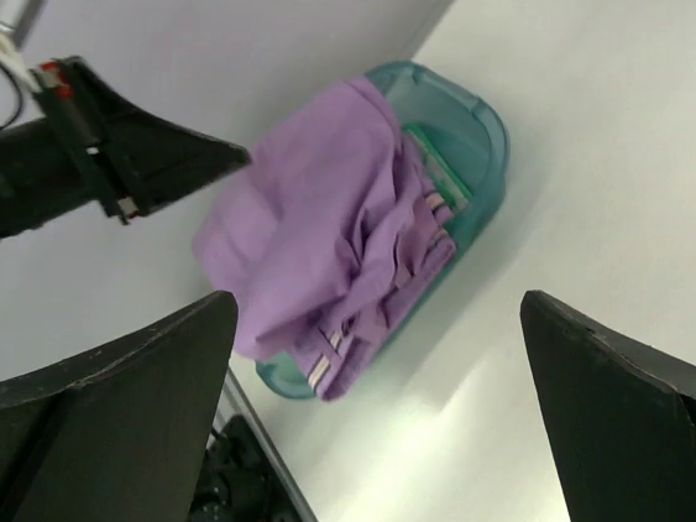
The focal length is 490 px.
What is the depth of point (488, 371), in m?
0.466
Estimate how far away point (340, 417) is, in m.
0.543
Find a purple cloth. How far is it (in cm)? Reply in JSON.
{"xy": [324, 236], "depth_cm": 44.8}
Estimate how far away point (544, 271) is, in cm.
46.7
